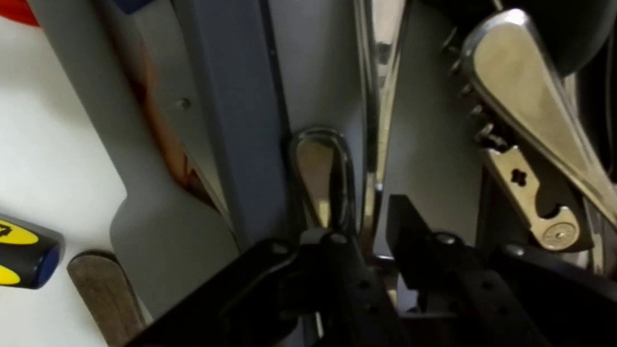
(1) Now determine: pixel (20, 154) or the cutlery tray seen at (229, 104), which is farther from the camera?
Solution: Pixel (20, 154) sits farther back.
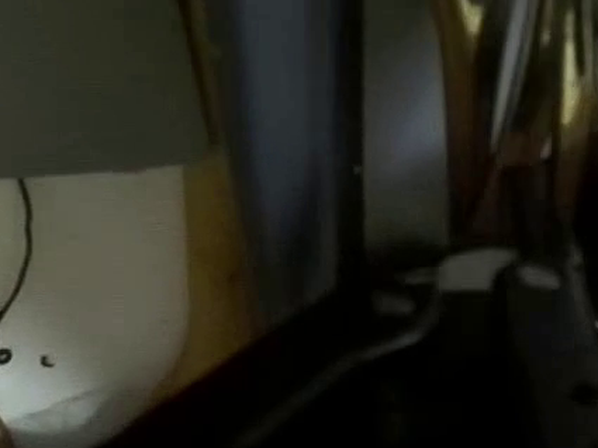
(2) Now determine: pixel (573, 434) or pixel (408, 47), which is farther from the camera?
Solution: Pixel (408, 47) sits farther back.
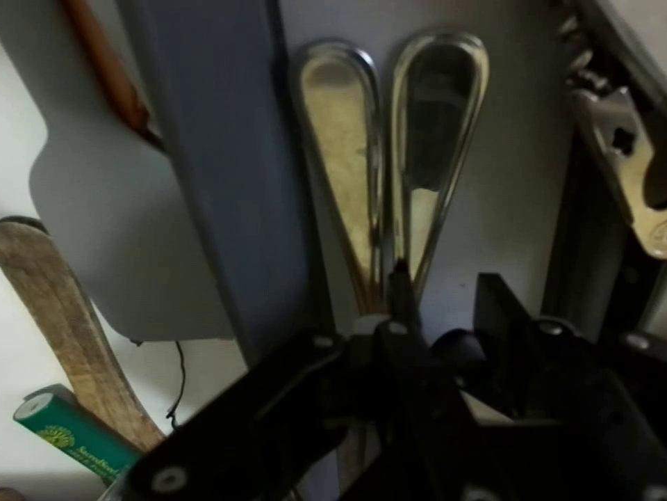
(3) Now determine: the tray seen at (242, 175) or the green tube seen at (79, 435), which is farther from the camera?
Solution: The green tube sits farther back.
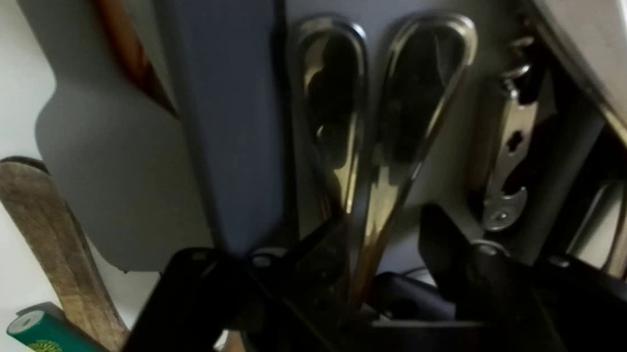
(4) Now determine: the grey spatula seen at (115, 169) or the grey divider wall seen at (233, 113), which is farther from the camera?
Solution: The grey spatula sits farther back.
